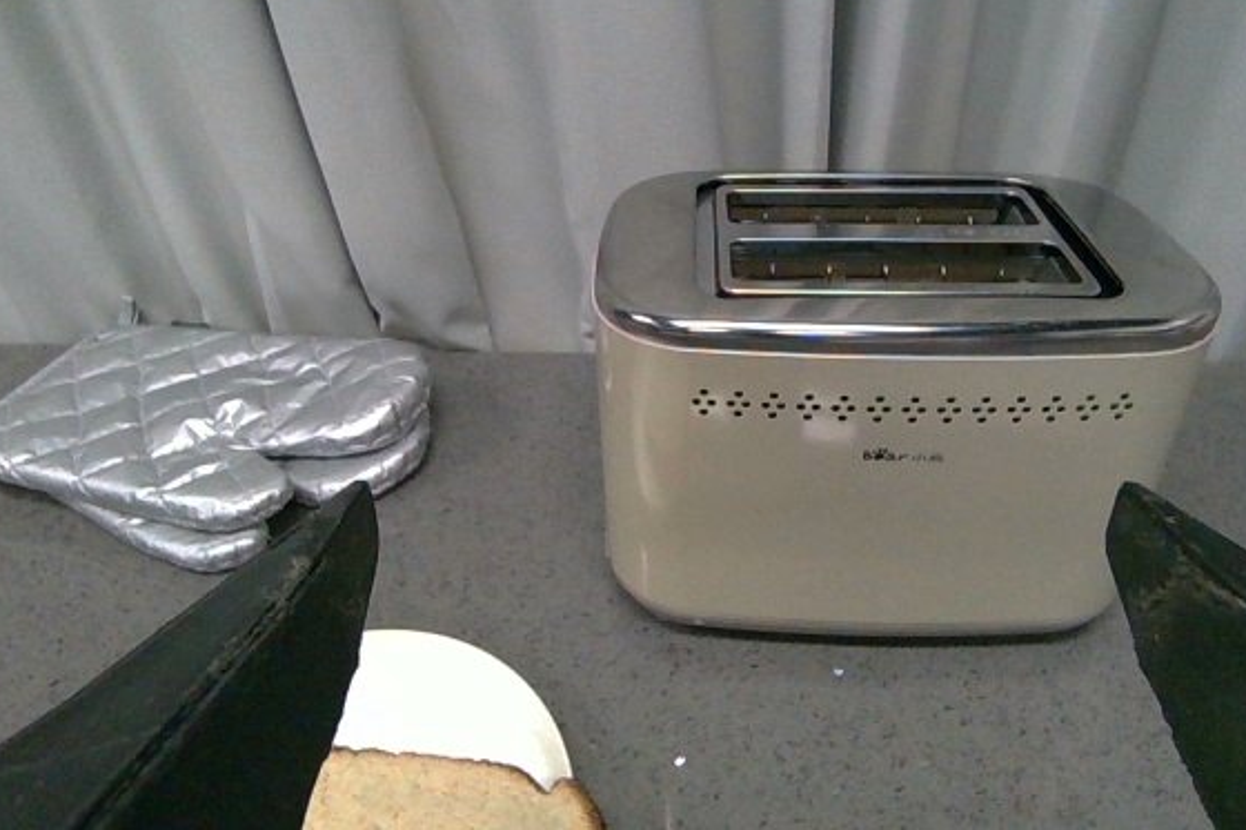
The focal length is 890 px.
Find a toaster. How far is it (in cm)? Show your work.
Location: (886, 390)
Opposite edges: (599, 404), (1184, 404)
Span in the image = 1184 - 599 = 585 px
Actual span ~ 23.2 cm
Depth = focal length * actual span / span in the image = 890 * 23.2 / 585 = 35.3 cm
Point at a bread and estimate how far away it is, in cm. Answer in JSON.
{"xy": [368, 791], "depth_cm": 34.2}
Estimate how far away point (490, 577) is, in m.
0.458
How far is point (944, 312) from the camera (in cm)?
32.8
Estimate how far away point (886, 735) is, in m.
0.378
